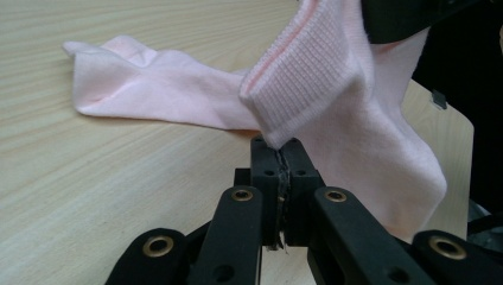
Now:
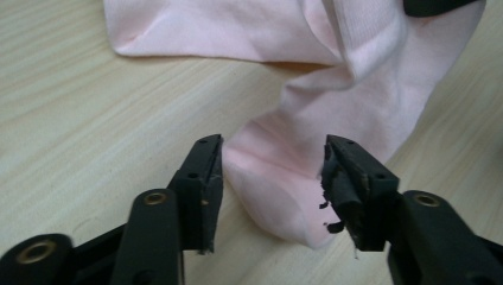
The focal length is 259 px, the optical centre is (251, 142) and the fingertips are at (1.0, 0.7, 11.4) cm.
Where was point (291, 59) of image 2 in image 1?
[252, 128]
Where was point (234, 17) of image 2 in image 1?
[200, 89]
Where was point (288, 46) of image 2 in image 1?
[249, 116]
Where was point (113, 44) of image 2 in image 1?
[76, 103]
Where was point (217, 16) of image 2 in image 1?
[185, 87]
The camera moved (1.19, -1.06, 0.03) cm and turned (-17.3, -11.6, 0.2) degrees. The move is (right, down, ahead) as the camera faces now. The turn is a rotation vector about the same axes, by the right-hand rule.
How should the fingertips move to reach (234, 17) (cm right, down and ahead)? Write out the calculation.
Match in image 1: (200, 89)
Lens distortion: small
Without the rotation = (200, 89) rotated by (17.3, 11.6, -0.2) degrees = (250, 1)
Disparity in x = 250 - 234 = 16 px
Pixels from centre = 250 - 251 = -1 px
Depth = (focal length * move right - pixels from centre * move ahead) / disparity = (259 * 1.19 - (-1) * 0.03) / 16 = (308.21 - (-0.03)) / 16 = 308.24 / 16 = 19.3 cm
Right of the camera = (x - centre x) * depth / focal length = (234 - 251) * 19.3 / 259 = -1.3 cm
Down from the camera = (y - centre y) * depth / focal length = (17 - 142) * 19.3 / 259 = -9.3 cm
From the fingertips = (right, down, depth) - fingertips = (-1.3, -9.3, 19.3) - (1.0, 0.7, 11.4) = (-2.3, -10.0, 7.9) cm
Between the fingers? no
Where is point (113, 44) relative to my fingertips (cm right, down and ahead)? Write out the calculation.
Match in image 1: (76, 103)
Lens distortion: small
Without the rotation = (76, 103) rotated by (17.3, 11.6, -0.2) degrees = (132, 26)
Disparity in x = 132 - 113 = 19 px
Pixels from centre = 132 - 251 = -119 px
Depth = (focal length * move right - pixels from centre * move ahead) / disparity = (259 * 1.19 - (-119) * 0.03) / 19 = (308.21 - (-3.57)) / 19 = 311.78 / 19 = 16.4 cm
Right of the camera: about -8.9 cm
Down from the camera: about -6.3 cm
From the fingertips = (right, down, depth) - fingertips = (-8.9, -6.3, 16.4) - (1.0, 0.7, 11.4) = (-9.9, -7.0, 5.0) cm
Between the fingers? no
